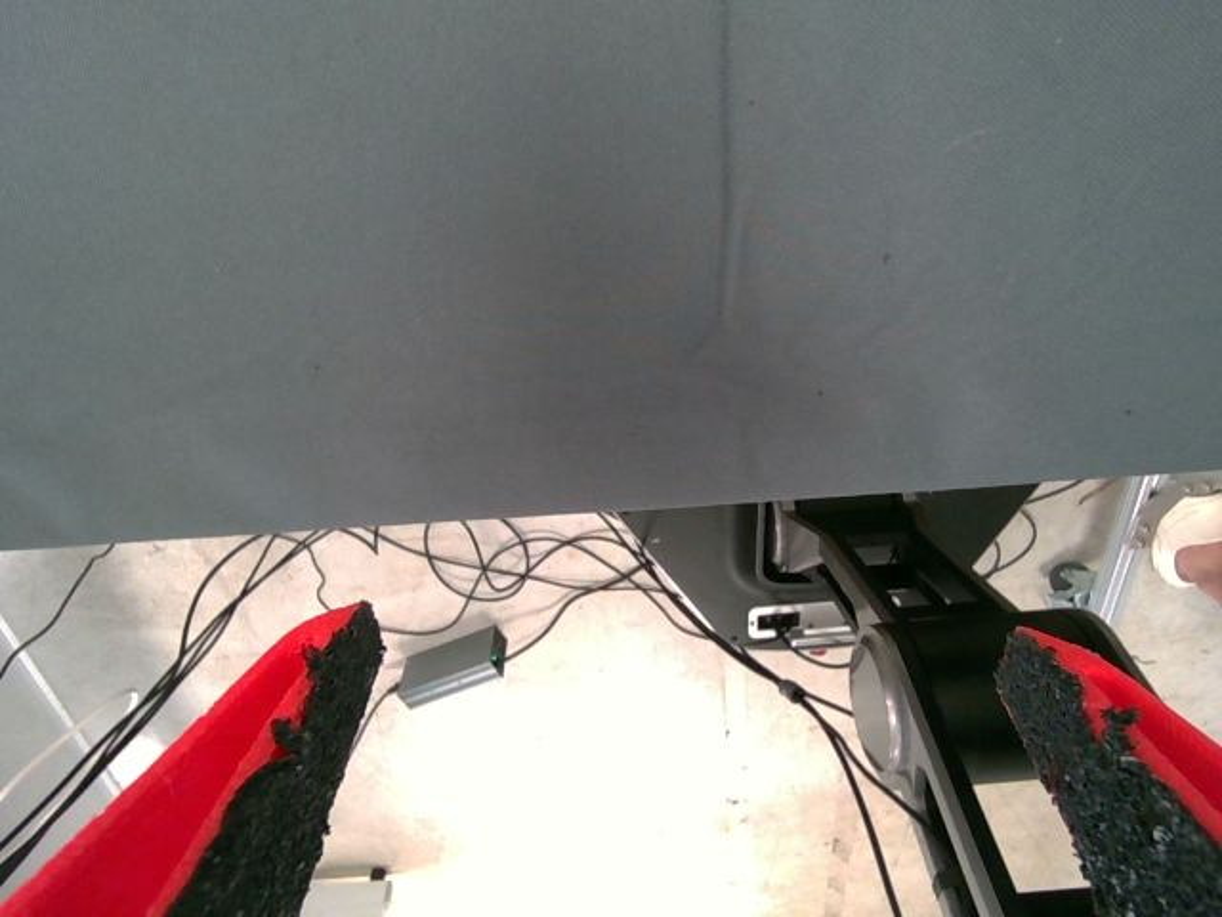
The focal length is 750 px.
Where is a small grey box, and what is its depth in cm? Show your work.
Position in the image: (453, 669)
Edge pixels: (398, 687), (504, 648)
Size in the image = √((504 − 398)² + (687 − 648)²) = 113 px
Real size ≈ 22.1 cm
Distance from the camera = focal length × real size ÷ size in the image = 750 × 22.1 ÷ 113 = 146.7 cm
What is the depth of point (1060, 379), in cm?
23.9
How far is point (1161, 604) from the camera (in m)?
1.41
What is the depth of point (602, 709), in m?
1.56
